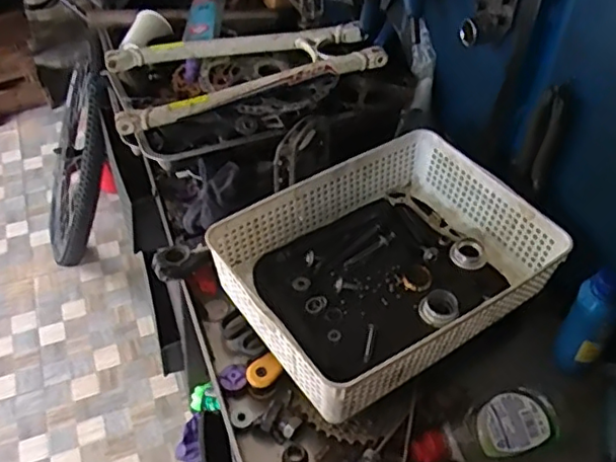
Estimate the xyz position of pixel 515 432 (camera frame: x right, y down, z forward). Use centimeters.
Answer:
(20.3, 19.7, 60.1)

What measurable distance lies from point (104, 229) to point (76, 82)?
1.509ft

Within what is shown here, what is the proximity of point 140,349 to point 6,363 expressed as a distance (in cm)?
35.1

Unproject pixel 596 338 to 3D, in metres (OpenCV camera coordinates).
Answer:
(0.295, 0.110, 0.627)

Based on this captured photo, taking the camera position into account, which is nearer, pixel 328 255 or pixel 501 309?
pixel 501 309

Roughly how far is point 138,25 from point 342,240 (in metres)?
0.638

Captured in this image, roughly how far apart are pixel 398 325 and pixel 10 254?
5.198 ft

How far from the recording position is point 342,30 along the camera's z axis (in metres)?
0.898

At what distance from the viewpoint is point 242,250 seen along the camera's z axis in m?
0.713

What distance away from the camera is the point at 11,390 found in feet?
5.217

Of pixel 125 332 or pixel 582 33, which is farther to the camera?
pixel 125 332

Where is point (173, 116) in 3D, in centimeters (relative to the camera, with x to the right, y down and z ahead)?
(-17.4, -14.9, 79.7)

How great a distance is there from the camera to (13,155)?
217.5 centimetres

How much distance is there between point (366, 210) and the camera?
0.776 metres

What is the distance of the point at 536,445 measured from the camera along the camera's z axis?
59.8cm

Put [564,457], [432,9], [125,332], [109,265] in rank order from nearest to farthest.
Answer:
[564,457] < [432,9] < [125,332] < [109,265]

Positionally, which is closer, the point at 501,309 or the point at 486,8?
the point at 501,309

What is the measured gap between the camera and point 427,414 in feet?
2.091

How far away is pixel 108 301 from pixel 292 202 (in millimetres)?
1236

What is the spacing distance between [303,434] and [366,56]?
51.7 centimetres

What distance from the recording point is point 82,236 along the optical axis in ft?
5.397

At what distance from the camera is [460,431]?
618mm

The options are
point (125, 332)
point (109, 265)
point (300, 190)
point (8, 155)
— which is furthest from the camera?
point (8, 155)
